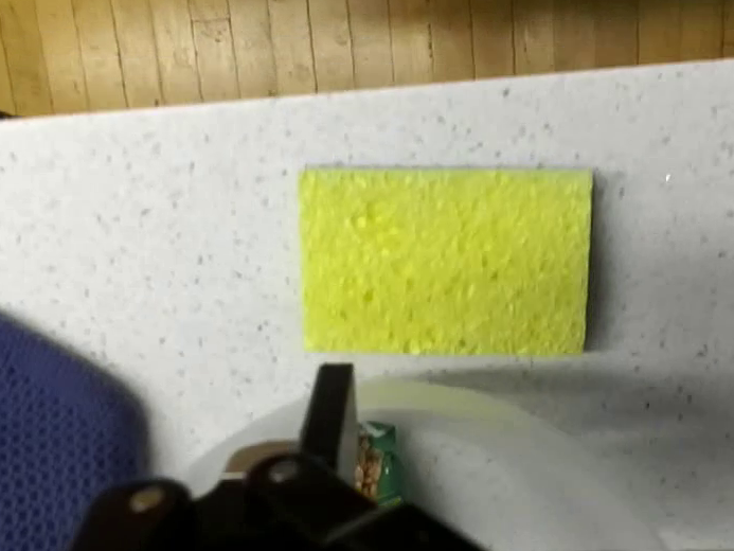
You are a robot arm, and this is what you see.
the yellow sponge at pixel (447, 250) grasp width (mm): 73
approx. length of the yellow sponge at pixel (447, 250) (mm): 112
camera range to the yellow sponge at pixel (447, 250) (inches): 12
